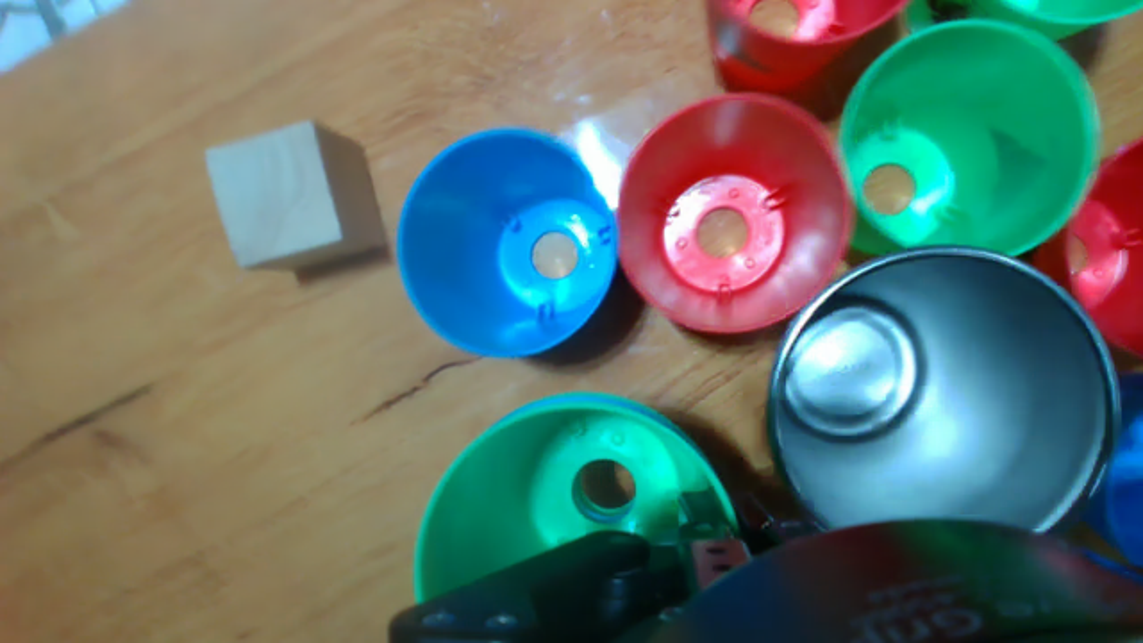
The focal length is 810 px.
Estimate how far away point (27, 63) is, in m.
0.387
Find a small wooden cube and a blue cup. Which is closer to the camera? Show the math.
Small wooden cube: pixel (277, 193), depth ≈ 32.3 cm
Blue cup: pixel (506, 242), depth ≈ 36.4 cm
Compare the depths: 32.3 < 36.4
Answer: small wooden cube
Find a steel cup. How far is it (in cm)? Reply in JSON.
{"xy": [938, 393], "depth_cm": 33.0}
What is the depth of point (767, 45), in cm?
27.4
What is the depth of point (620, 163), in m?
0.359
